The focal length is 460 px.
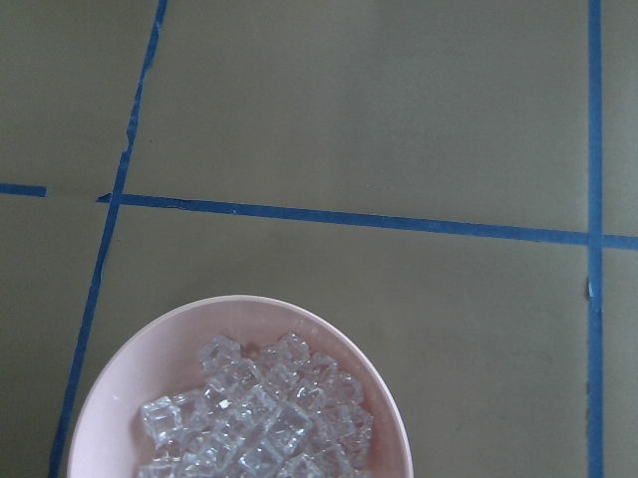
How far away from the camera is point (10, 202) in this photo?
434mm

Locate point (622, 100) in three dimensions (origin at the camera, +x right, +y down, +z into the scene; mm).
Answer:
(248, -113, 376)

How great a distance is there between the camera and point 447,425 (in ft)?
1.12

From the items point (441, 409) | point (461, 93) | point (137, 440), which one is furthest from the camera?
point (461, 93)

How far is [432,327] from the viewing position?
0.36m

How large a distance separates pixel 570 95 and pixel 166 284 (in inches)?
14.76

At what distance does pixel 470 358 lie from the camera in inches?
13.73

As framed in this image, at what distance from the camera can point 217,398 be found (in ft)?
1.06

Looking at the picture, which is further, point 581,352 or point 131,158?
point 131,158

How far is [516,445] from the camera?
0.33 m

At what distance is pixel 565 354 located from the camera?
1.117ft

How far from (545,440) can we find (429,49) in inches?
12.98

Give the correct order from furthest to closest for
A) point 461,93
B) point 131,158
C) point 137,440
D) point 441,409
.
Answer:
point 131,158 > point 461,93 > point 441,409 > point 137,440

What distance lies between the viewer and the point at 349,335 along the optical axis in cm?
36.4

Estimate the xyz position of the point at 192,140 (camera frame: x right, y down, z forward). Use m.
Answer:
(-0.116, -0.088, 0.421)

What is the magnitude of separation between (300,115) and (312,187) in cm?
7.0

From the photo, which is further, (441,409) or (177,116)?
(177,116)

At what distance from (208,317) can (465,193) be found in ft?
0.73

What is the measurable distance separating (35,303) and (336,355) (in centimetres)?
28.3

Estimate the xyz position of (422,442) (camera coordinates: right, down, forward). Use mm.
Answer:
(75, 152, 340)

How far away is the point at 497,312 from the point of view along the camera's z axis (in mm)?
353

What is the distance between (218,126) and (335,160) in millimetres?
113

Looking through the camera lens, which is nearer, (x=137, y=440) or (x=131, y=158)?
(x=137, y=440)
